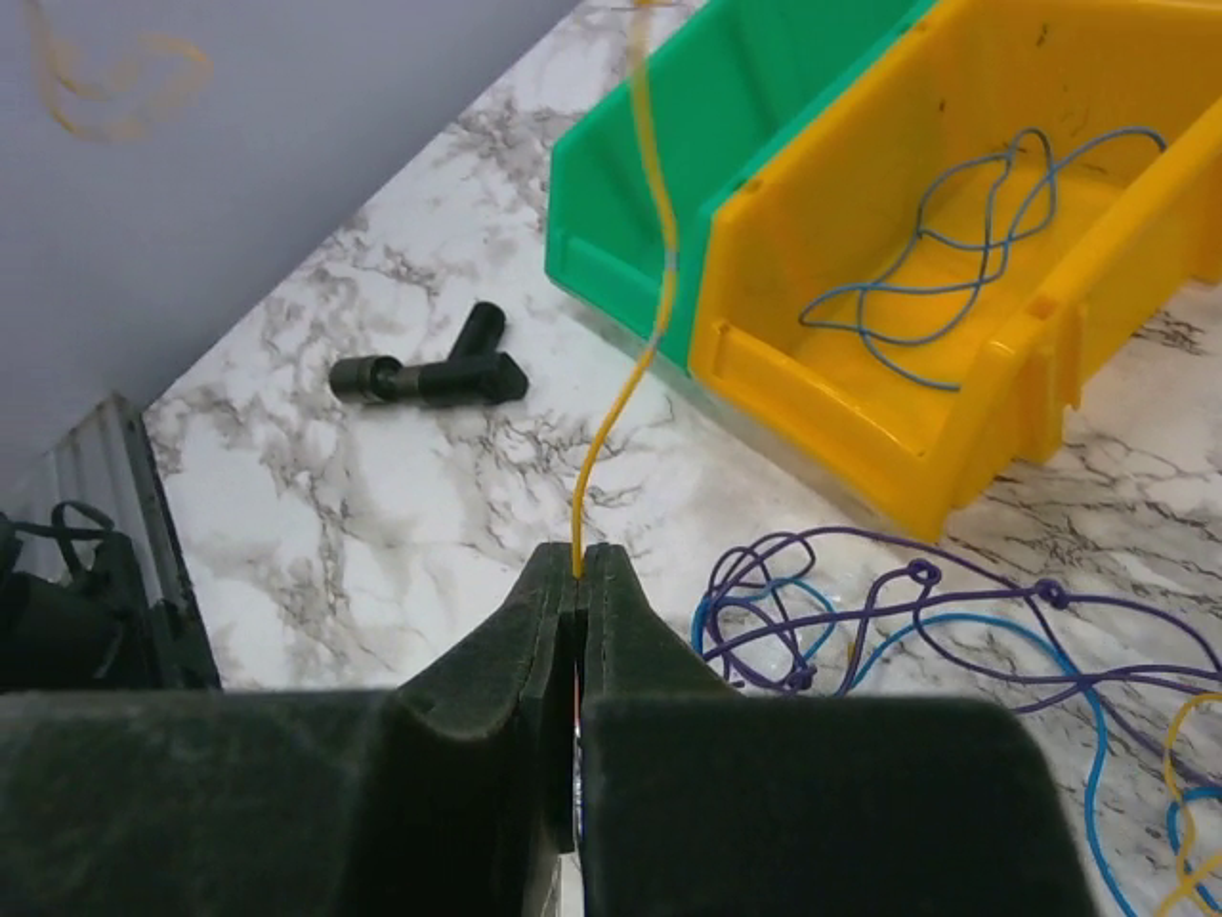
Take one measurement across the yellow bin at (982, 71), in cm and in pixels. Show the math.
Physical size ≈ 13.1 cm
Edges: (853, 84), (1118, 349)
Size in pixels = √((1118 − 853)² + (349 − 84)²) = 375 px
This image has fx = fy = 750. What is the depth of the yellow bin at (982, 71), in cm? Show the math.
Depth = focal length × physical size ÷ size in pixels = 750 × 13.1 ÷ 375 = 26.2 cm
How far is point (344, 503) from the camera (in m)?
0.411
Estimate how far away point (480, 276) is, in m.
0.470
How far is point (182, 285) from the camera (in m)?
0.617
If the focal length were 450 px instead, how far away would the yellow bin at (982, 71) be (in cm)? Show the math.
Depth = focal length × physical size ÷ size in pixels = 450 × 13.1 ÷ 375 = 15.7 cm
